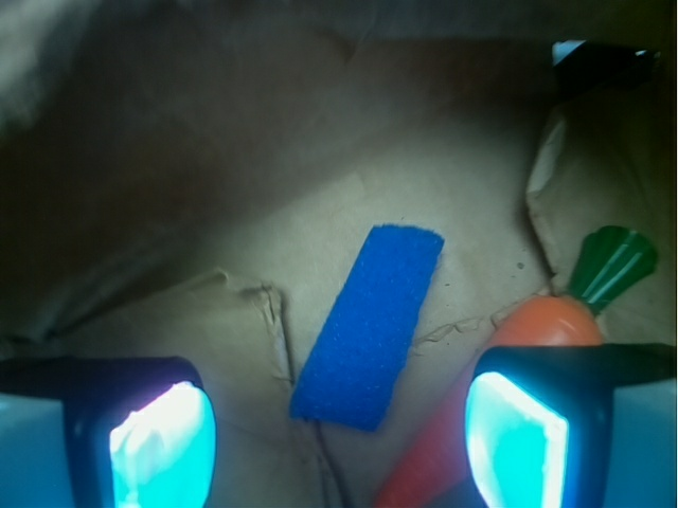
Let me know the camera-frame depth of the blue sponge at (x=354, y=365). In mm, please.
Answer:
Roughly 108 mm.
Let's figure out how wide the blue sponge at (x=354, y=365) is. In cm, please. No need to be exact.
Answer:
Around 3 cm, I'd say.
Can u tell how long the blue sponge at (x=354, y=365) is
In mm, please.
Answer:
Probably 67 mm.
